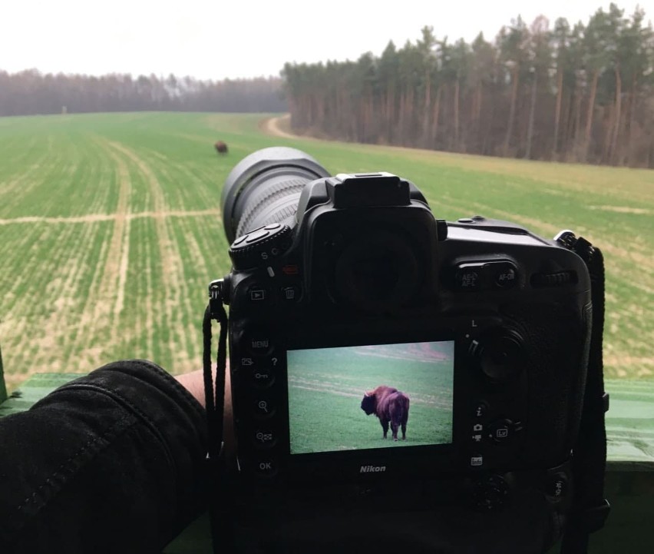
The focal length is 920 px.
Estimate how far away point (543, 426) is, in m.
0.384
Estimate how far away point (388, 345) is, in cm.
36.2
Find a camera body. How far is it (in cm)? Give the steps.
Position in the image: (414, 345)
Edges: (242, 234), (564, 517)
Size in the image = √((564 − 242)² + (517 − 234)²) = 429 px
Actual size ≈ 17.3 cm
Depth = focal length × actual size ÷ size in the image = 920 × 17.3 ÷ 429 = 37.1 cm
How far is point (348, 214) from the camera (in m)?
0.349
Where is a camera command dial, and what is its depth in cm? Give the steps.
Position in the image: (259, 246)
Edges: (232, 260), (290, 230)
Size in the image = √((290 − 232)² + (260 − 230)²) = 65 px
Actual size ≈ 2.6 cm
Depth = focal length × actual size ÷ size in the image = 920 × 2.6 ÷ 65 = 36.8 cm
